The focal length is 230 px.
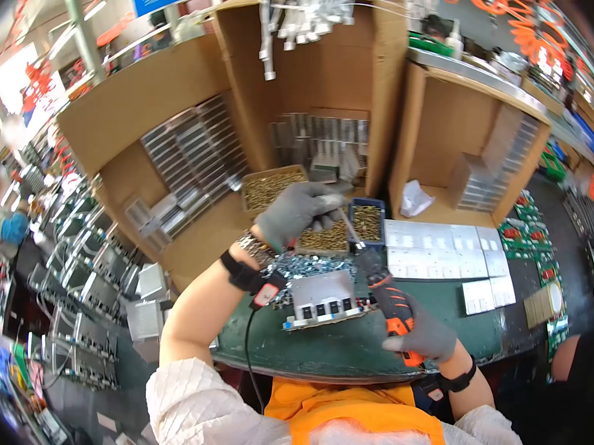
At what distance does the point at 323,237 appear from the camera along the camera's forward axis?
574 millimetres

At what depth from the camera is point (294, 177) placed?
62.3 centimetres

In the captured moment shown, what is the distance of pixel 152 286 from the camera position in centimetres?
45.4

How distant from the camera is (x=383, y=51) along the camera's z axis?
0.959 feet

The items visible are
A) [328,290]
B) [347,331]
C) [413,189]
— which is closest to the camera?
[328,290]

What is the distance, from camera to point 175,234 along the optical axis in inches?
24.46

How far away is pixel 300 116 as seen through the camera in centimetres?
62.6

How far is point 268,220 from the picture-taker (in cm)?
30.6

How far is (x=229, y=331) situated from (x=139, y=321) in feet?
0.751

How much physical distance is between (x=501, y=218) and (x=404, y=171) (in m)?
0.488

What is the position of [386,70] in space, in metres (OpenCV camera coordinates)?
(0.170, -0.278, 0.330)

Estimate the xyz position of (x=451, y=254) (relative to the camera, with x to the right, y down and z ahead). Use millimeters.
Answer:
(420, 90, 513)

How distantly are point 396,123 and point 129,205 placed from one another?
721mm

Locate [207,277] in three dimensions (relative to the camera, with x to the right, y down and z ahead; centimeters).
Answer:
(-12.3, 7.7, 29.1)

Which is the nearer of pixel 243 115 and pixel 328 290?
pixel 328 290

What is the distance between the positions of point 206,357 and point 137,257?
0.477 metres

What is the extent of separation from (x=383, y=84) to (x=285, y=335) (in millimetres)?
558

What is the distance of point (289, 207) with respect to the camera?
1.023 ft

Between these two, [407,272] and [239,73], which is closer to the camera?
[239,73]

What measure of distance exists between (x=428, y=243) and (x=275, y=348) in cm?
46.5

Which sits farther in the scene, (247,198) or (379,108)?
(247,198)

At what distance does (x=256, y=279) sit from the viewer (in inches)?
12.52

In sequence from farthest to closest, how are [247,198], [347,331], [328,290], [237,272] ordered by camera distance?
[247,198], [347,331], [328,290], [237,272]
